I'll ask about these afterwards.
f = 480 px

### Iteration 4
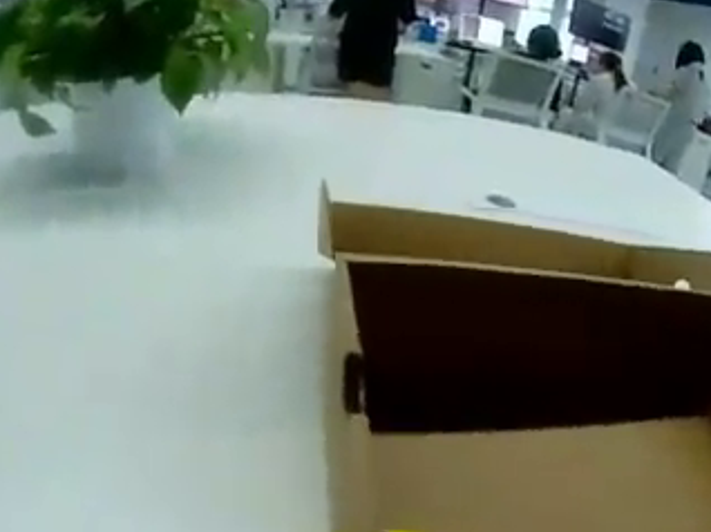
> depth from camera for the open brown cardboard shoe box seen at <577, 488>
0.206 m.

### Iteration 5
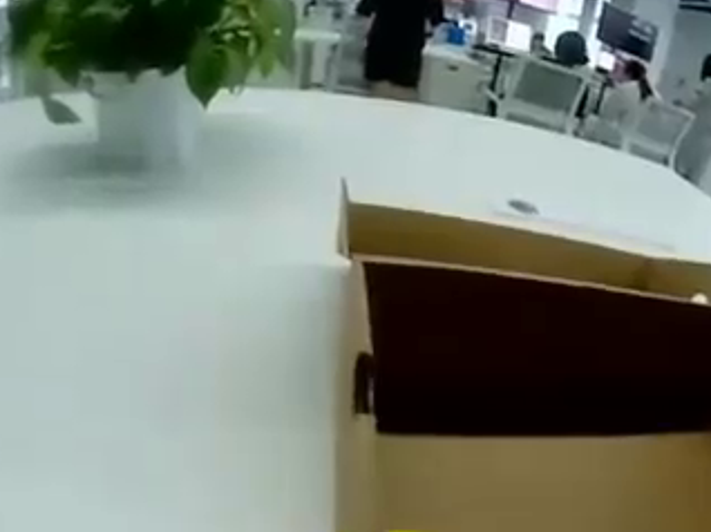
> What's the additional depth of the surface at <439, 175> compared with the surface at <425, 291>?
0.398 m.
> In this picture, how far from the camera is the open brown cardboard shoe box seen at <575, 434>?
0.247 m.
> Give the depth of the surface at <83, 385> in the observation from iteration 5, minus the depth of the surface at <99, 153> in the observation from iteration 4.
-0.268 m.

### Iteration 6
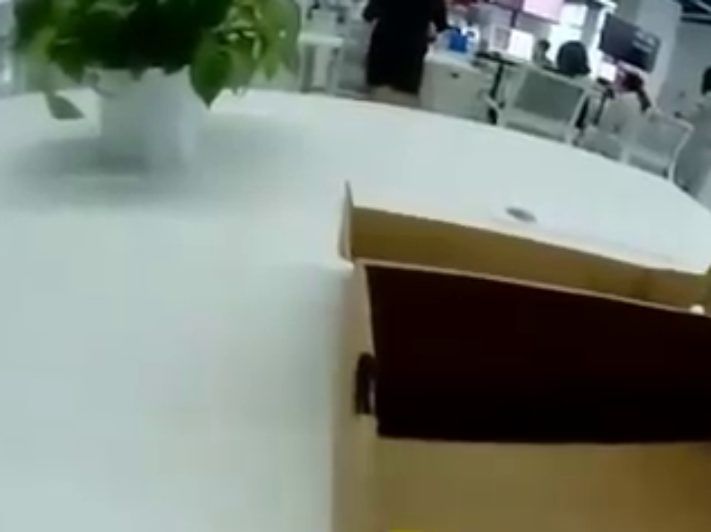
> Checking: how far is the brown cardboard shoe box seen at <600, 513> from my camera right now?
0.198 m.
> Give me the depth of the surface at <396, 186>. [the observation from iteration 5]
0.560 m.
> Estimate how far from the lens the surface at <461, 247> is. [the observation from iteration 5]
0.372 m.
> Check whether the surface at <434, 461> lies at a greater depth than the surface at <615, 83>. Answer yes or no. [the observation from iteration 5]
No.
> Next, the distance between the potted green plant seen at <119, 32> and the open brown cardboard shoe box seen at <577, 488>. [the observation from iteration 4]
0.536 m.
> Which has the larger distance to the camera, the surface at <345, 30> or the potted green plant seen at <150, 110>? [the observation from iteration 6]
The surface at <345, 30>.
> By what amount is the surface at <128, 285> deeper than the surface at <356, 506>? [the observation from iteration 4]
0.222 m.
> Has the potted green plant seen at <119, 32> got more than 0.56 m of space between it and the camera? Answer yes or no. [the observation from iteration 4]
No.
